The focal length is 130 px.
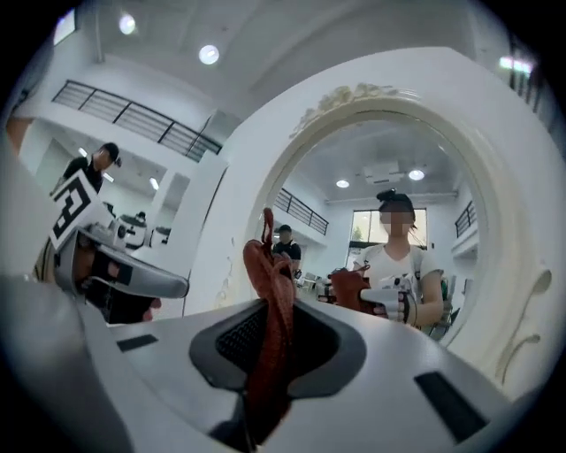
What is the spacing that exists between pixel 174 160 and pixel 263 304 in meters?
3.814

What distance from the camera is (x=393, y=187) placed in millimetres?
4711

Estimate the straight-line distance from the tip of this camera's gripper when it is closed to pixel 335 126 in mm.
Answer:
420

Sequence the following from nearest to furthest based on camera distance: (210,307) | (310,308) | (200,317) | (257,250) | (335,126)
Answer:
(200,317), (310,308), (257,250), (335,126), (210,307)

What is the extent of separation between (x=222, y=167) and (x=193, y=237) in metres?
0.687

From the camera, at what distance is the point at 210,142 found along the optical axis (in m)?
3.185

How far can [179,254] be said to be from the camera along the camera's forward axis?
35.69 inches

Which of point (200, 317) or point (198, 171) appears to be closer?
point (200, 317)

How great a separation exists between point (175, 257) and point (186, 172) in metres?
2.705

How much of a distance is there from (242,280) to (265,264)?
0.780 ft

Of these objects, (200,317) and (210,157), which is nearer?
(200,317)

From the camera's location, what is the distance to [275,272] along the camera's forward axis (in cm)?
10.6

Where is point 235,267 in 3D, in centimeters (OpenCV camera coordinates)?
(-12.6, 10.0, 33.7)

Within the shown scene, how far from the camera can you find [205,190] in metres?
1.039

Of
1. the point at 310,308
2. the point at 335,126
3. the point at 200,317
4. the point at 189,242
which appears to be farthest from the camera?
the point at 189,242

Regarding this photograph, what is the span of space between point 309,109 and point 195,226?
3.624ft

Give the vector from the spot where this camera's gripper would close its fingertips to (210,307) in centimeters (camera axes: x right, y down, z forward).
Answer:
(-25.5, 22.4, 29.8)

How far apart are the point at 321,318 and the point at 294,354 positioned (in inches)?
1.90

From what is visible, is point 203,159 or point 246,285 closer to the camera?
point 246,285

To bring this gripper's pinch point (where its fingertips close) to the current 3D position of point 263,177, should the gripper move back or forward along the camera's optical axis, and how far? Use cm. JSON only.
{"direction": "forward", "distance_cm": 28.6}

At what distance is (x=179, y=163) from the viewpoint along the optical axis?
2.487 m

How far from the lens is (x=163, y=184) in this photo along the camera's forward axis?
88.61 inches

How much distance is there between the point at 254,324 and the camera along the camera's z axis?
0.251 feet

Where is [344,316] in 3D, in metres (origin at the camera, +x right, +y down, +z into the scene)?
(0.036, 0.051, 0.066)

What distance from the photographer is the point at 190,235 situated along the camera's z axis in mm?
965

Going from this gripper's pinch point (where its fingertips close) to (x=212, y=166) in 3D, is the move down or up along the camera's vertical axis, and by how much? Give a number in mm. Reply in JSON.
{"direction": "up", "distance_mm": 632}

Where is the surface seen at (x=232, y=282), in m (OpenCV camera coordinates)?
(-0.136, 0.141, 0.331)
